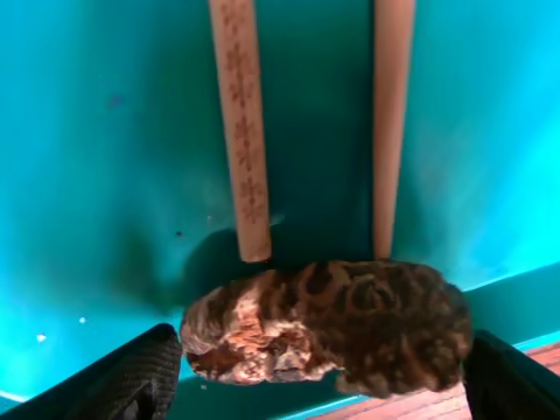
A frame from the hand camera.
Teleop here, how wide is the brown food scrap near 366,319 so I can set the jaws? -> 2.5 centimetres
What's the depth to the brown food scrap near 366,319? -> 8.0 centimetres
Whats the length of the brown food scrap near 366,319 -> 6.9 centimetres
